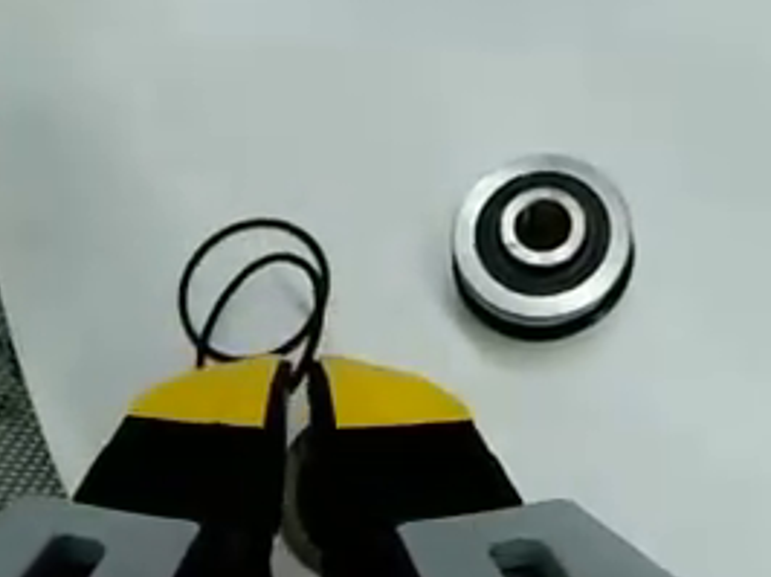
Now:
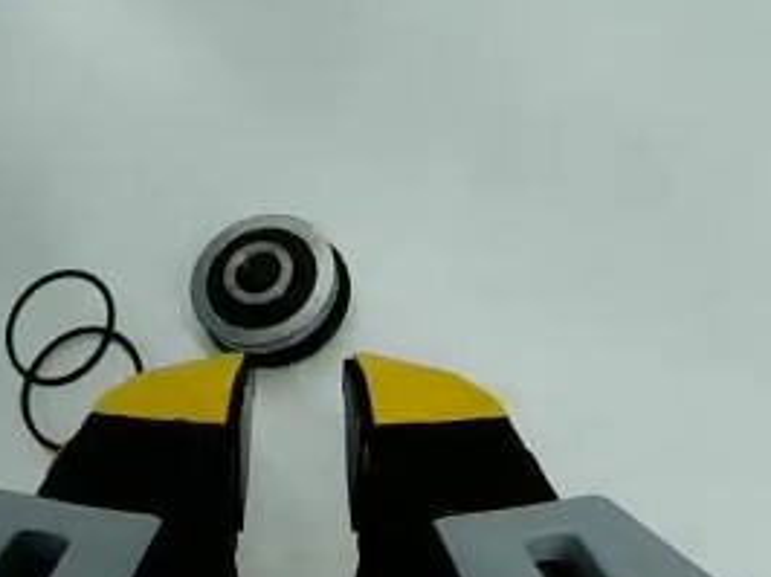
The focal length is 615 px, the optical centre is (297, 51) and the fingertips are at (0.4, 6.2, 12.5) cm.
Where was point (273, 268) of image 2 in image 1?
[562, 220]
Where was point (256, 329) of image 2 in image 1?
[513, 289]
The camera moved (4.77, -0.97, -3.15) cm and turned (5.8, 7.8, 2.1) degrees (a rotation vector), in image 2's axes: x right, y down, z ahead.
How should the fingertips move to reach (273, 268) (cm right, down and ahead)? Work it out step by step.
Match in image 1: (562, 220)
Lens distortion: too large to triangulate
Depth: about 16.2 cm
Right of the camera: about -0.7 cm
Down from the camera: about 6.0 cm
Offset = (right, down, depth) - fingertips = (-0.7, 6.0, 16.2) - (0.4, 6.2, 12.5) = (-1.1, -0.2, 3.7) cm
Between the fingers? no
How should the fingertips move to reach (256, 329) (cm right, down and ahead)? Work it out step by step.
Match in image 1: (513, 289)
Lens distortion: too large to triangulate
Depth: about 14.9 cm
Right of the camera: about -1.1 cm
Down from the camera: about 7.2 cm
Offset = (right, down, depth) - fingertips = (-1.1, 7.2, 14.9) - (0.4, 6.2, 12.5) = (-1.5, 1.0, 2.4) cm
Between the fingers? no
